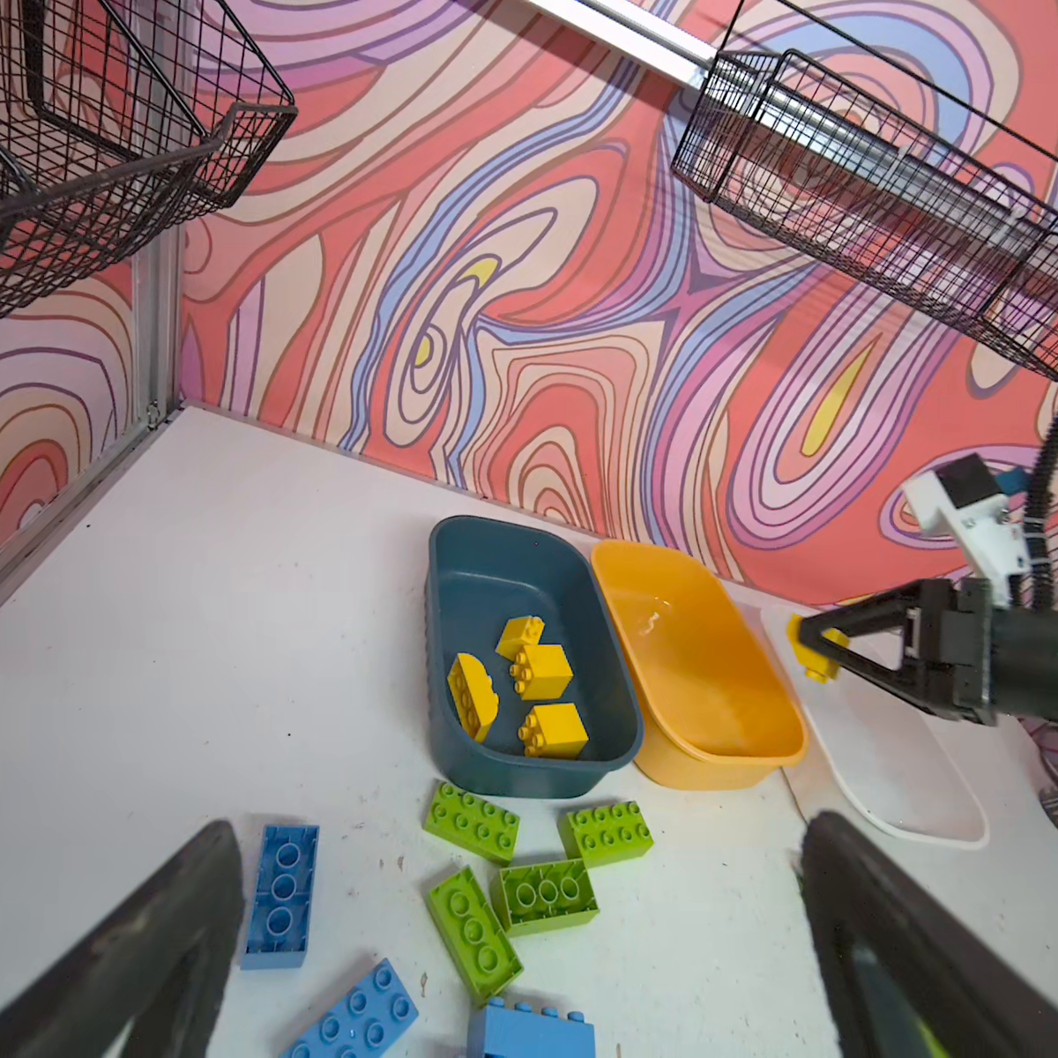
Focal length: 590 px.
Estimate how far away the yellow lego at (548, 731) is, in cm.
46.5
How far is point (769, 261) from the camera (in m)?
0.62
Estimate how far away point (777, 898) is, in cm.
46.4
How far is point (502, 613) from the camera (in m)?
0.58
